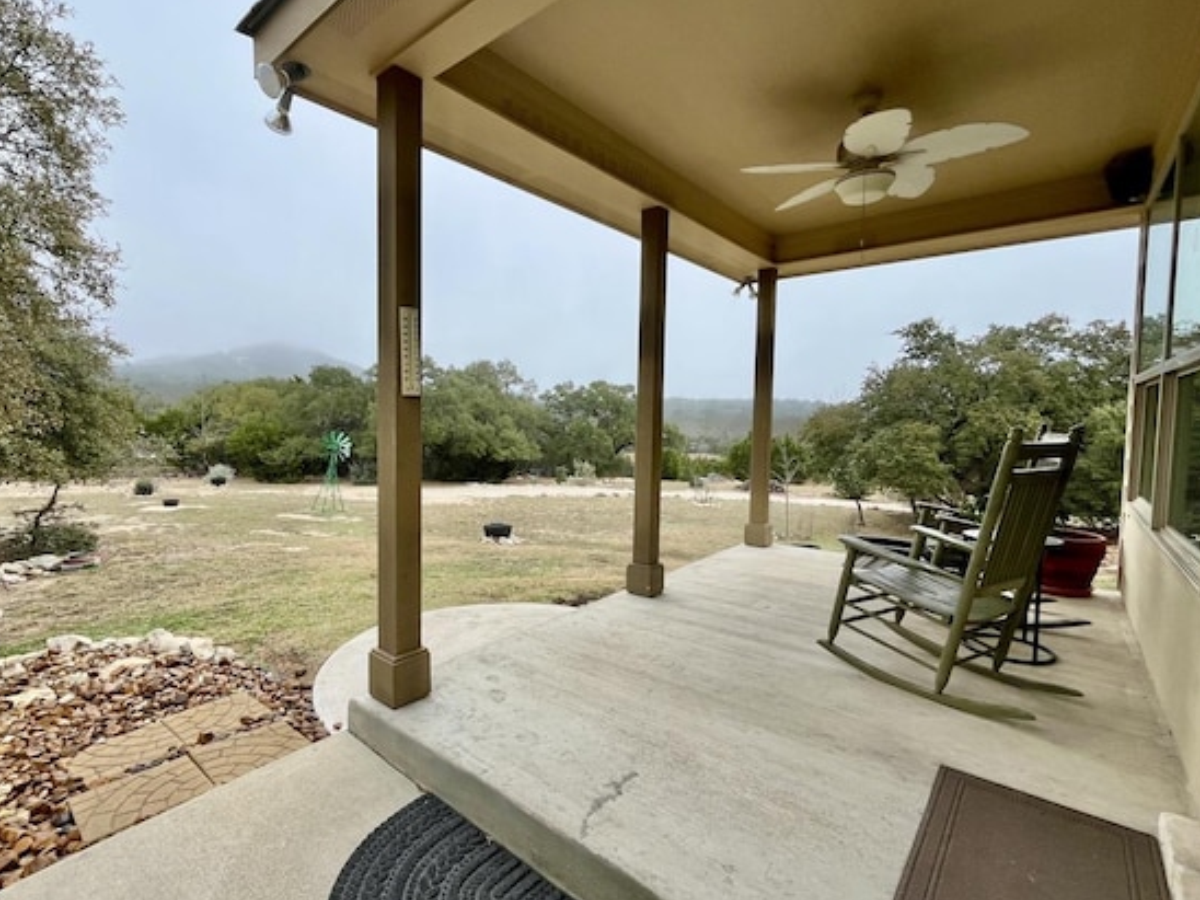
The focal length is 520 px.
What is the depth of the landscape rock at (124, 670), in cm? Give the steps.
Edge pixels: (98, 674), (151, 661)
Physical span ≈ 33.4 cm
Span in the image = √((151 - 98)² + (674 - 661)²) = 55 px
Depth = focal length · physical span / span in the image = 520 · 33.4 / 55 = 315.8 cm
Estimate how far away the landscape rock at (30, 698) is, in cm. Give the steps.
Edge pixels: (9, 702), (54, 691)
Physical span ≈ 25.2 cm
Span in the image = √((54 - 9)² + (702 - 691)²) = 46 px
Depth = focal length · physical span / span in the image = 520 · 25.2 / 46 = 284.9 cm
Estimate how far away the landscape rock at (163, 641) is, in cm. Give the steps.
Edge pixels: (144, 642), (187, 642)
Physical span ≈ 28.7 cm
Span in the image = 187 - 144 = 43 px
Depth = focal length · physical span / span in the image = 520 · 28.7 / 43 = 347.1 cm
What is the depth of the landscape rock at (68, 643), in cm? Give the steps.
Edge pixels: (46, 645), (91, 640)
Physical span ≈ 30.4 cm
Span in the image = √((91 - 46)² + (645 - 640)²) = 45 px
Depth = focal length · physical span / span in the image = 520 · 30.4 / 45 = 351.3 cm
